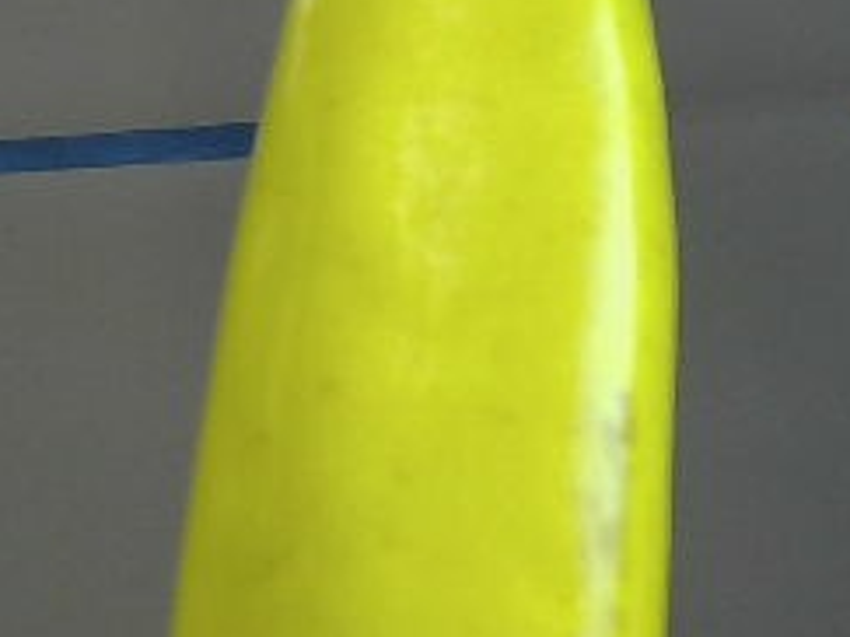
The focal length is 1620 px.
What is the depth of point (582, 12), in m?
0.14
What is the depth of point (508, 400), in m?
0.12
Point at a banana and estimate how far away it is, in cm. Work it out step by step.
Position in the image: (421, 579)
Edges: (211, 396), (669, 423)
Size in pixels = √((669 - 211)² + (423 - 396)²) = 459 px
Physical size ≈ 3.7 cm
Distance from the camera = focal length × physical size / size in pixels = 1620 × 3.7 / 459 = 13.1 cm
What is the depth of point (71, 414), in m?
0.44
